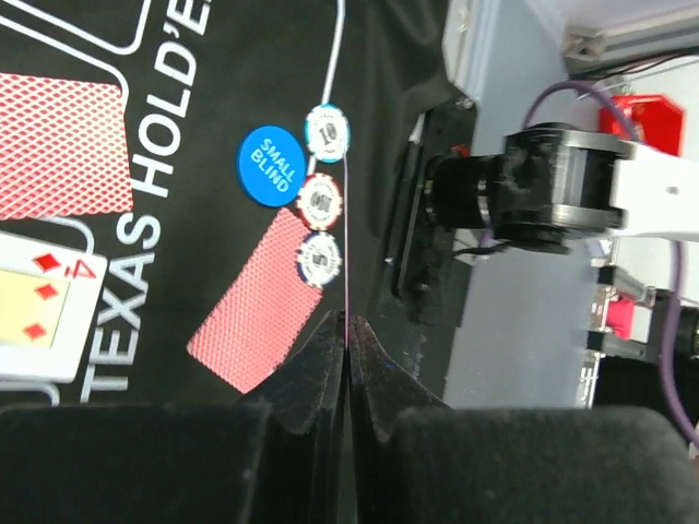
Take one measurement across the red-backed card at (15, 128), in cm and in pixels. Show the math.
Actual size ≈ 6.3 cm
Opposite edges: (15, 74), (15, 218)
Size in pixels = 218 - 74 = 144 px
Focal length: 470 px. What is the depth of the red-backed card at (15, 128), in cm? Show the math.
Depth = focal length · actual size / size in pixels = 470 · 6.3 / 144 = 20.6 cm
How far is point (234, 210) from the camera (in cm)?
28.8
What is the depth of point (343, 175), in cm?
34.5
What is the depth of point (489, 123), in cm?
48.5
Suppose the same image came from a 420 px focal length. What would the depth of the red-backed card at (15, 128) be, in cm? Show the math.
Depth = focal length · actual size / size in pixels = 420 · 6.3 / 144 = 18.4 cm
